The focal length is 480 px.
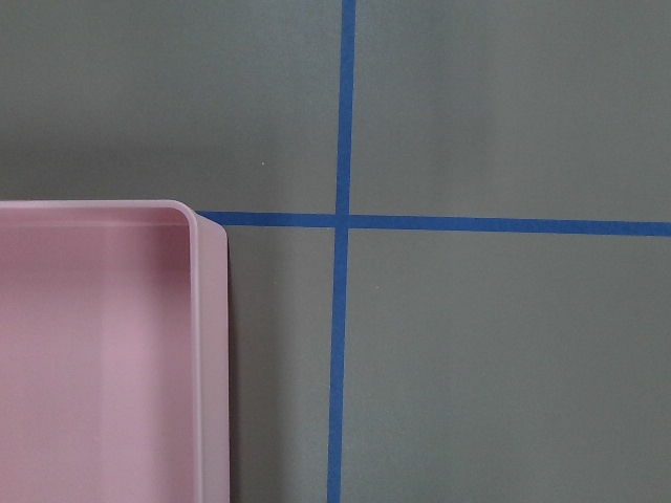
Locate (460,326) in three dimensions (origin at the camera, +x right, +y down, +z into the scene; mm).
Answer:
(94, 58, 366)

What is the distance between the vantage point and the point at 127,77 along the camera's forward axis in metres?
0.365

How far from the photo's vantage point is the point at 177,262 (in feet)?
1.201

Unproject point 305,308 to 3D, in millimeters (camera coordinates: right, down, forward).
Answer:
(-24, 45, 367)

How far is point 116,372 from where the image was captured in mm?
368

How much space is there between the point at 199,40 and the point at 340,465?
33.9 cm

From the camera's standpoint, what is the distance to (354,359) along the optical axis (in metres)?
0.368

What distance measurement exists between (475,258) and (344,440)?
17.1 cm

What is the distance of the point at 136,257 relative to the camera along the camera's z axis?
367 mm

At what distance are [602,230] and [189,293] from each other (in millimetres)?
313

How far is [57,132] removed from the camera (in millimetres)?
367

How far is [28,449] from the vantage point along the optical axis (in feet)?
1.218

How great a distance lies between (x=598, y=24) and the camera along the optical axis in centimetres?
35.6

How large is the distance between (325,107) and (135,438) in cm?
29.0

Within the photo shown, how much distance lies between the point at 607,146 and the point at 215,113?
0.293m

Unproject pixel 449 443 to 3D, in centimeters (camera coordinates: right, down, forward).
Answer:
(8.6, 14.8, 36.9)

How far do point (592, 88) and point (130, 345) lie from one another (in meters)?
0.396

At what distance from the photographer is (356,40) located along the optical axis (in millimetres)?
360
